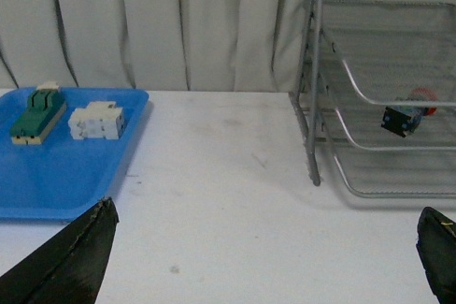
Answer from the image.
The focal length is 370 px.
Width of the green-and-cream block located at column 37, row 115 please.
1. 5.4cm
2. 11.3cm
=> 1
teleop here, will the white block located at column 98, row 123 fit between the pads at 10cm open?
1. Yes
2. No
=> 1
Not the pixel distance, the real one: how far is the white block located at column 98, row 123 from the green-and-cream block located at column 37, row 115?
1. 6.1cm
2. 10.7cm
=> 2
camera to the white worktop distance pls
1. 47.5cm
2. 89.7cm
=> 1
